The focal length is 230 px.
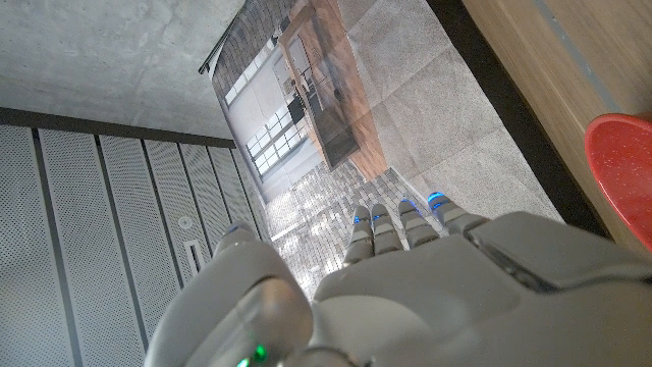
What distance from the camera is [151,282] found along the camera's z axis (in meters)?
1.115

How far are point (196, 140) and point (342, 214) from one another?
142.4 cm

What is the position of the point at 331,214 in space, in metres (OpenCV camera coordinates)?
(0.015, 0.059, 0.739)

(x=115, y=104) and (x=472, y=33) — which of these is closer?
(x=472, y=33)

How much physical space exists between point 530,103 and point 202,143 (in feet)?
5.932

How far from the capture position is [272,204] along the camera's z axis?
0.876m

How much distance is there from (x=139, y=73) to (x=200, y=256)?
91.5 cm

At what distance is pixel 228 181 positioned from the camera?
66.54 inches

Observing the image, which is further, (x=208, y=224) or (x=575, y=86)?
(x=208, y=224)

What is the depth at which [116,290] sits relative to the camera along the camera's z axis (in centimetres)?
101.2

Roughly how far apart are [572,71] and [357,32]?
51.7 cm

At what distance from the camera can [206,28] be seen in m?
1.032

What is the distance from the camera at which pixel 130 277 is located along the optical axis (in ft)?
3.500

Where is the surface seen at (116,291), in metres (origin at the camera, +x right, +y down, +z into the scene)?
(-0.943, 0.396, 1.010)

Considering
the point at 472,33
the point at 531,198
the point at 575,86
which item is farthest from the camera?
the point at 472,33

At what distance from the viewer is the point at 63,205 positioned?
991 mm

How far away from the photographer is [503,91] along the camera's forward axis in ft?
1.706

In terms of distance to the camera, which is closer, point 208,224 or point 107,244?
point 107,244

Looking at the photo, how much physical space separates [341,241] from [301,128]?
0.380 meters

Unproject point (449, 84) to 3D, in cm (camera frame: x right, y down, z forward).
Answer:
(29.7, -24.7, 54.7)

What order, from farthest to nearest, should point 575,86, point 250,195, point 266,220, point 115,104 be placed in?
point 250,195 > point 115,104 > point 266,220 > point 575,86

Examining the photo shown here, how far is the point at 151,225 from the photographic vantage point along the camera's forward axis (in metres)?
1.218

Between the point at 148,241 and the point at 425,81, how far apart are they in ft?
4.649
